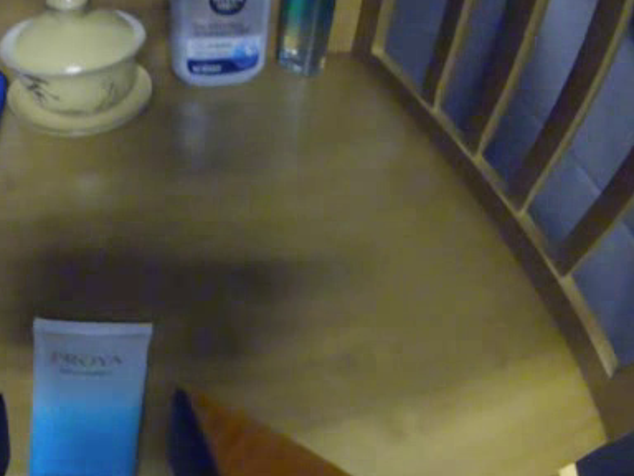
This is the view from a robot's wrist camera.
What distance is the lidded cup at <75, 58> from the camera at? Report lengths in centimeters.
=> ~22.1 cm
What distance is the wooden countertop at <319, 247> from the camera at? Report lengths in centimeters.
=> ~22.1 cm
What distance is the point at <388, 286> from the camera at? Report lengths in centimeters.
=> ~21.2 cm
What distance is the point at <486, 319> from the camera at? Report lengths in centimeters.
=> ~21.1 cm
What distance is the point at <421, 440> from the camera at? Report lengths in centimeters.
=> ~17.1 cm
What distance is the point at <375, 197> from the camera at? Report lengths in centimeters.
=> ~24.6 cm
